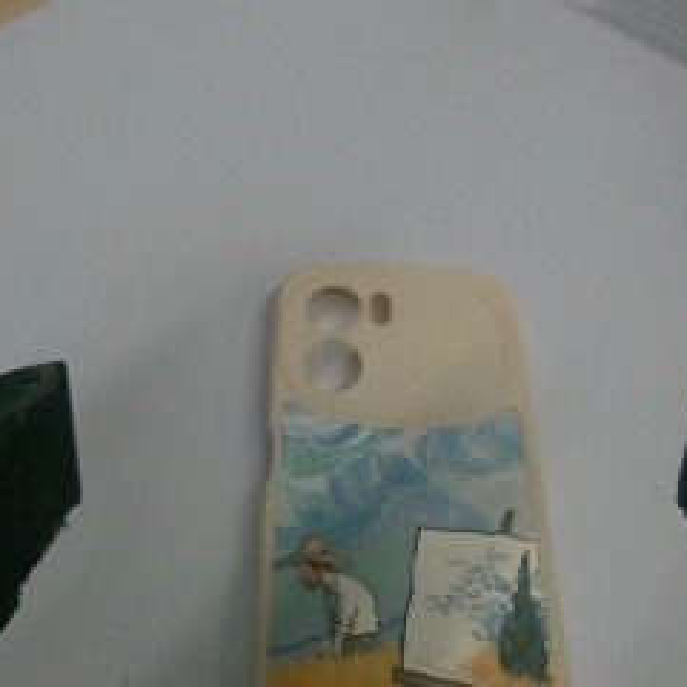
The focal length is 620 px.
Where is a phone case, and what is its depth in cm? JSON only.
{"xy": [399, 488], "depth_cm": 18.6}
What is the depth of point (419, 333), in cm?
21.1
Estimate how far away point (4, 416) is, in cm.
7.3
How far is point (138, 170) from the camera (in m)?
0.25
